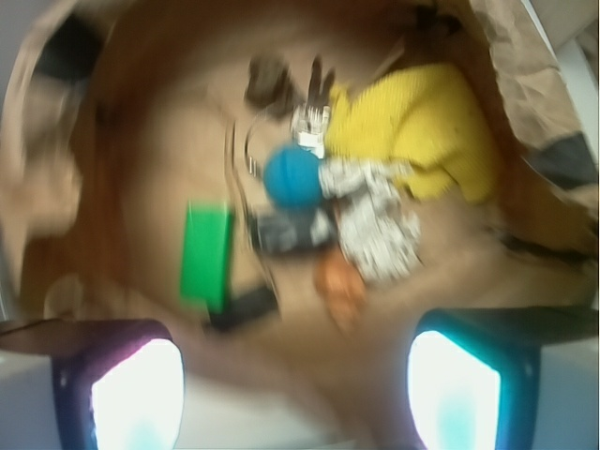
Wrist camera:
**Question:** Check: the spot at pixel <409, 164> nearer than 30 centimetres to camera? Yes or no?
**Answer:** Yes

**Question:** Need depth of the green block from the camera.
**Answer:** Estimated at 20.5 centimetres.

